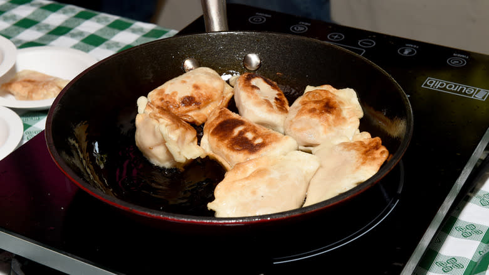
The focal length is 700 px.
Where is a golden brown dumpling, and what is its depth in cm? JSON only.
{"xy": [265, 186], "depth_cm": 54.6}
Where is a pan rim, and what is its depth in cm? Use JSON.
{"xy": [232, 220], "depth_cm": 47.6}
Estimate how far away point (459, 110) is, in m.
0.66
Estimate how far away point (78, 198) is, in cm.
57.9
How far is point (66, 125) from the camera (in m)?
0.60
